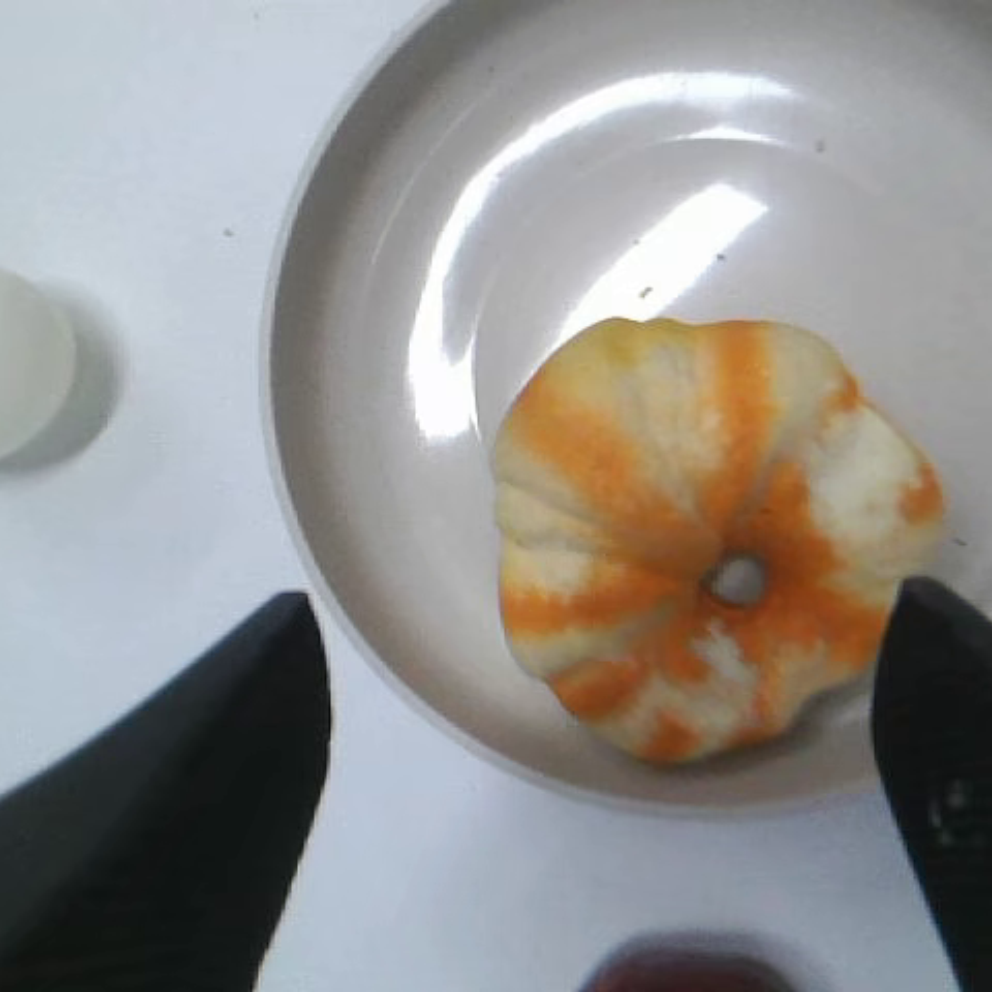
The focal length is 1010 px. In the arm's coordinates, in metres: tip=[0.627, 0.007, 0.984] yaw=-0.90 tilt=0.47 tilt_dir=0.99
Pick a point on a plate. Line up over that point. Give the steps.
Plate: at (364, 271)
Going straight down, the gripper lands at: (685, 563)
Error right in the picture ≈ -0.088 m
Error up in the picture ≈ 0.080 m
Picture right, in the arm's axes = (cos(yaw), sin(yaw)) = (cos(-0.90), sin(-0.90)) = (0.622, -0.783)
Picture up, in the arm's axes = (-sin(yaw), cos(yaw)) = (0.783, 0.622)
Move = error right × picture right + error up × picture up = -0.088 × (0.622, -0.783) + 0.080 × (0.783, 0.622) = (0.008, 0.119) m
Target = tip + move = (0.627, 0.007) + (0.008, 0.119) = (0.635, 0.126) m
Distance to move = √(0.008² + 0.119²) = 0.119 m
Lined up to begin with (within 0.02 m)? 0.119 ≥ 0.02, so no
